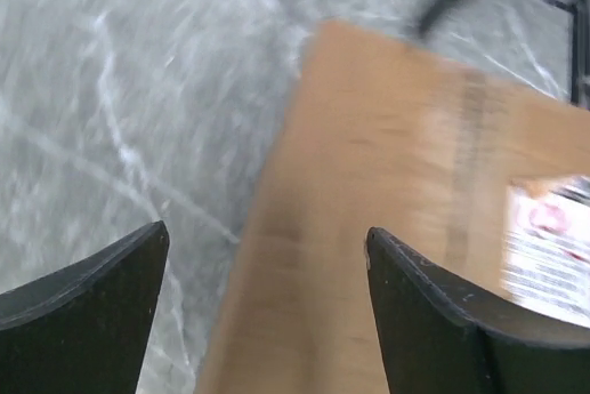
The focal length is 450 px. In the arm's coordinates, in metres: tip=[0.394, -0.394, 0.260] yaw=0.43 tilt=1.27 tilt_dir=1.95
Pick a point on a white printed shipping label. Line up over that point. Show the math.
White printed shipping label: pixel (551, 276)
Going straight down, the gripper lands at: (252, 264)
Gap right in the picture ≈ 0.150 m
Gap up in the picture ≈ 0.001 m
Picture right, in the arm's axes = (cos(yaw), sin(yaw)) = (cos(0.43), sin(0.43)) = (0.909, 0.417)
Picture up, in the arm's axes = (-sin(yaw), cos(yaw)) = (-0.417, 0.909)
Move = gap right × picture right + gap up × picture up = 0.150 × (0.909, 0.417) + 0.001 × (-0.417, 0.909) = (0.136, 0.063) m
Goal = tip + move = (0.394, -0.394) + (0.136, 0.063) = (0.530, -0.331) m
Length of the move = √(0.136² + 0.063²) = 0.150 m
Already lined up (within 0.02 m)? 0.150 ≥ 0.02, so no
